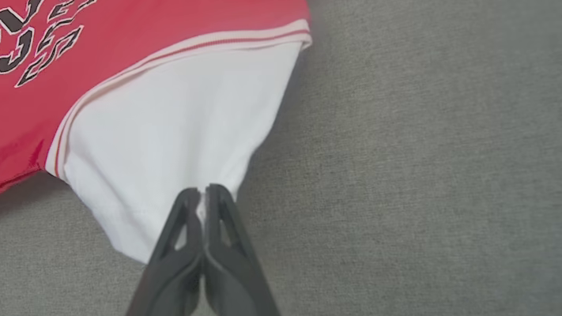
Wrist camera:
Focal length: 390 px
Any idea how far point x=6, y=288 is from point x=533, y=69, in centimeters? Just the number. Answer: 32.7
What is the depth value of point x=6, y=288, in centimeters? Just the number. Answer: 23.7
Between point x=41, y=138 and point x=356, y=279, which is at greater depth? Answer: point x=41, y=138
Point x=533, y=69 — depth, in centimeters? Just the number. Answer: 19.4
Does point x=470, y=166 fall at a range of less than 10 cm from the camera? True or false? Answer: false
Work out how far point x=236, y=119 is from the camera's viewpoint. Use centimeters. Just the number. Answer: 17.0
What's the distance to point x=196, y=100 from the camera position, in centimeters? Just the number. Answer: 17.8
